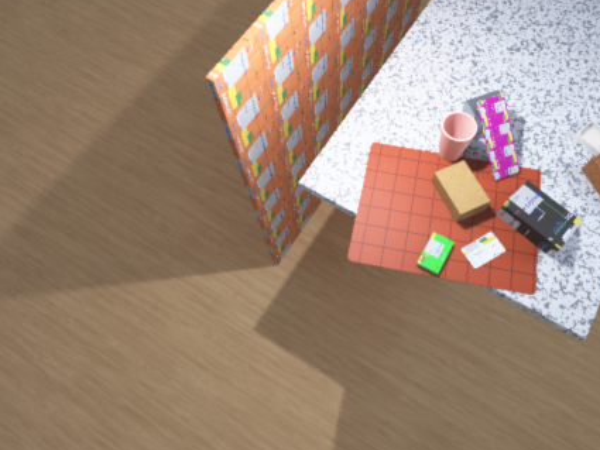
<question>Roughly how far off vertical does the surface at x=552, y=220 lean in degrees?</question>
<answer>67</answer>
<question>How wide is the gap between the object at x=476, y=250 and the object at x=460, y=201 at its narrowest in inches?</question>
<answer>2.1</answer>
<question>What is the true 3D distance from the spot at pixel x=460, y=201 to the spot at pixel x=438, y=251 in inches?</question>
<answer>5.0</answer>
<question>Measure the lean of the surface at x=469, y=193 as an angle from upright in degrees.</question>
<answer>90</answer>
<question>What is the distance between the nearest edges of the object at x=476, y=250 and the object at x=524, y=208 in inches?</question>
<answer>1.7</answer>
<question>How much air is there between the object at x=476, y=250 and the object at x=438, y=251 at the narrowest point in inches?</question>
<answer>0.8</answer>
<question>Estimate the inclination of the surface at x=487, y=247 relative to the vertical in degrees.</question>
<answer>90</answer>
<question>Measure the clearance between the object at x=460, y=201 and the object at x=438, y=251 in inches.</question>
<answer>2.1</answer>
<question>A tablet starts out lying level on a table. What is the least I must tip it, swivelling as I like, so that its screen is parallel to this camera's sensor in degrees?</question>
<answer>24</answer>
